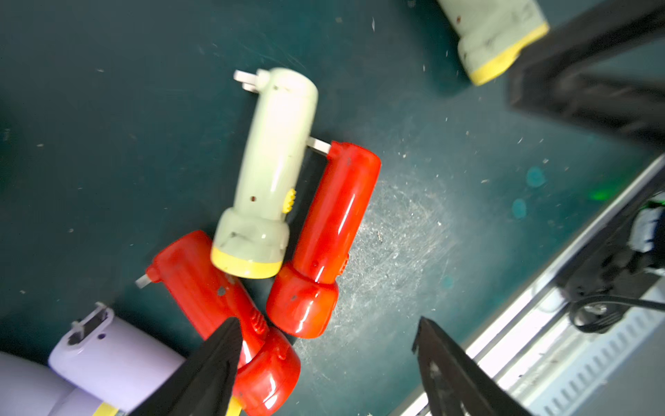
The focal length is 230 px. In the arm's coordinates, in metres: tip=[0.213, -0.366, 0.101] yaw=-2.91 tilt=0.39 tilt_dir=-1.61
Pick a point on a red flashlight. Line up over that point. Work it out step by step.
Red flashlight: at (303, 296)
Going straight down, the gripper lands at: (319, 276)
Offset right in the image ≈ -0.010 m
Offset up in the image ≈ -0.010 m
Image right, in the arm's axes = (cos(yaw), sin(yaw)) = (cos(-2.91), sin(-2.91)) = (-0.973, -0.230)
Image up, in the arm's axes = (-sin(yaw), cos(yaw)) = (0.230, -0.973)
Move = offset right × image right + offset up × image up = -0.010 × (-0.973, -0.230) + (-0.010) × (0.230, -0.973) = (0.007, 0.012) m
Target = tip + move = (0.213, -0.366) + (0.007, 0.012) = (0.220, -0.354) m
Distance to move = √(0.007² + 0.012²) = 0.014 m
Lined up already (within 0.02 m)? 0.014 < 0.02, so yes
